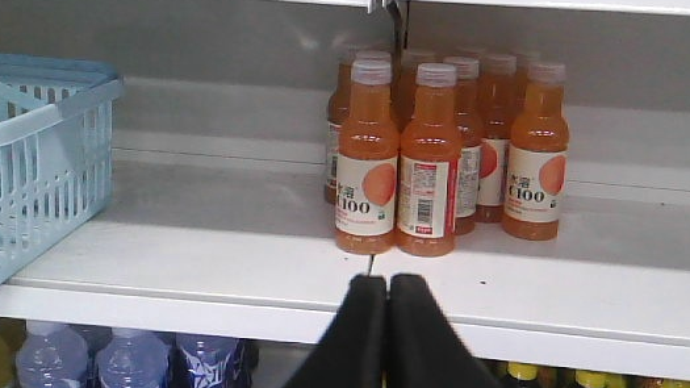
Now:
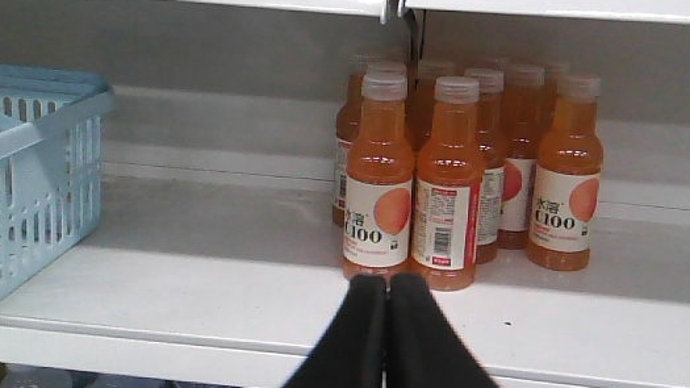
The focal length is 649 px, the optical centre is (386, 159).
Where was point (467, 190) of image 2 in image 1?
[446, 164]
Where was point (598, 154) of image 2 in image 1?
[565, 134]
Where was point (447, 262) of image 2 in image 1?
[429, 231]
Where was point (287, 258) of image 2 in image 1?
[283, 230]
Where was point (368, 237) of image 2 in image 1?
[358, 208]
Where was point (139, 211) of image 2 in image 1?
[146, 191]
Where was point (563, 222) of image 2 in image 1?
[533, 196]
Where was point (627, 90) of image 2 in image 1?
[594, 77]
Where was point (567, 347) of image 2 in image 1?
[534, 301]
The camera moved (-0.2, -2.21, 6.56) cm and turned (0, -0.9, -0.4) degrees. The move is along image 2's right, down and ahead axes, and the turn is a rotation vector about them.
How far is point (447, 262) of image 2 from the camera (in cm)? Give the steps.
Same point in image 1: (429, 231)
Lens distortion: small
Without the rotation = (429, 231) rotated by (0, 0.9, 0.4) degrees = (439, 231)
Parallax in y = 231 - 262 = -31 px
Pixels from centre = 231 - 159 = 72 px
Depth = (focal length * move down - pixels from centre * move ahead) / parallax = (649 * (-2.21) - 72 * 6.56) / (-31) = (-1434.29 - 472.32) / (-31) = -1906.61 / (-31) = 61.5 cm
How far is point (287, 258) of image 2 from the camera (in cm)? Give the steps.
Same point in image 1: (283, 230)
Lens distortion: small
Without the rotation = (283, 230) rotated by (0, 0.9, 0.4) degrees = (293, 229)
Parallax in y = 229 - 258 = -29 px
Pixels from centre = 229 - 159 = 70 px
Depth = (focal length * move down - pixels from centre * move ahead) / parallax = (649 * (-2.21) - 70 * 6.56) / (-29) = (-1434.29 - 459.2) / (-29) = -1893.49 / (-29) = 65.3 cm
